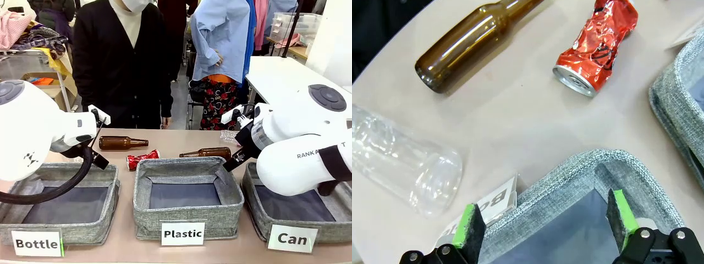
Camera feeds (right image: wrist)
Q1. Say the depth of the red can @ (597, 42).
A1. 211mm.

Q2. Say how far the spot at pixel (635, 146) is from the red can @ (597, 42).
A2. 118mm.

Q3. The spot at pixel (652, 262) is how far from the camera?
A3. 83mm.

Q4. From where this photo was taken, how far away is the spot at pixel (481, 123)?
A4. 268mm.

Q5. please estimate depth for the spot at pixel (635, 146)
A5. 232mm.

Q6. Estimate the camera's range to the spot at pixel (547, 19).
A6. 272mm.

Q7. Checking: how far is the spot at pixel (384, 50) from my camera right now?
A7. 320mm.

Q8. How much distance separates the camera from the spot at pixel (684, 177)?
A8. 216mm.

